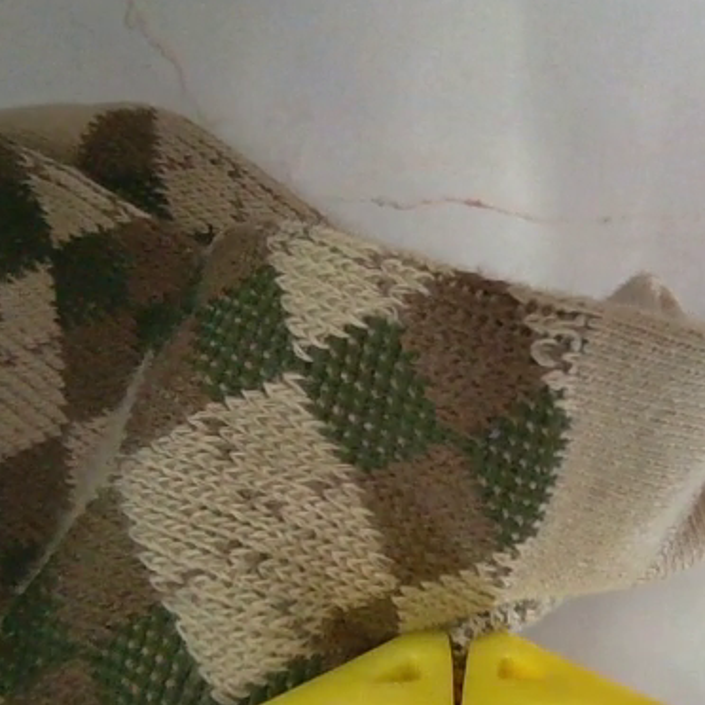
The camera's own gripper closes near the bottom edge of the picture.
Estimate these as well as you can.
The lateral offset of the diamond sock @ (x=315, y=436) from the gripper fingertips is 0.015 meters left.
